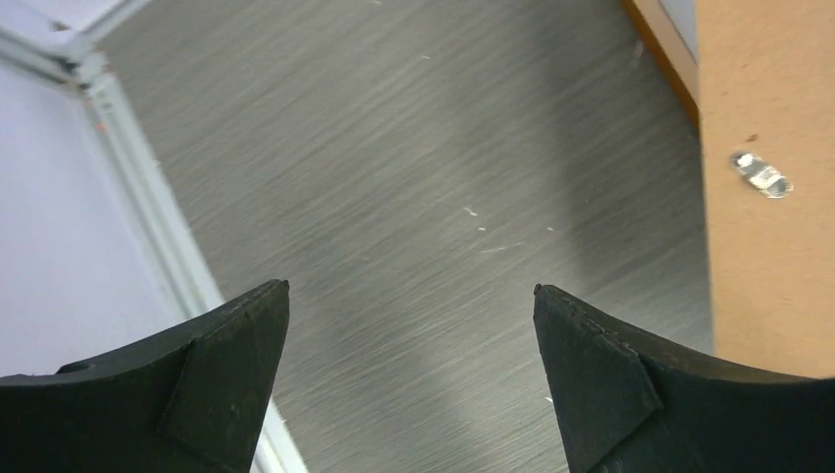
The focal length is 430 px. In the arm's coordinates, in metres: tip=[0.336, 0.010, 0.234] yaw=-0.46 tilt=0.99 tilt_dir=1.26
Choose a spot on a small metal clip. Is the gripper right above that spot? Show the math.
Small metal clip: at (755, 169)
Spot straight below the gripper: (469, 286)
Offset right in the image ≈ 0.123 m
Offset up in the image ≈ 0.044 m
Image right, in the arm's axes = (cos(yaw), sin(yaw)) = (cos(-0.46), sin(-0.46)) = (0.896, -0.444)
Image up, in the arm's axes = (-sin(yaw), cos(yaw)) = (0.444, 0.896)
Move = offset right * image right + offset up * image up = 0.123 * (0.896, -0.444) + 0.044 * (0.444, 0.896) = (0.130, -0.015) m
New position = tip + move = (0.336, 0.010) + (0.130, -0.015) = (0.466, -0.005) m
Length of the move = sqrt(0.130^2 + (-0.015)^2) = 0.131 m
Lined up (within 0.02 m)? 0.131 >= 0.02, so no
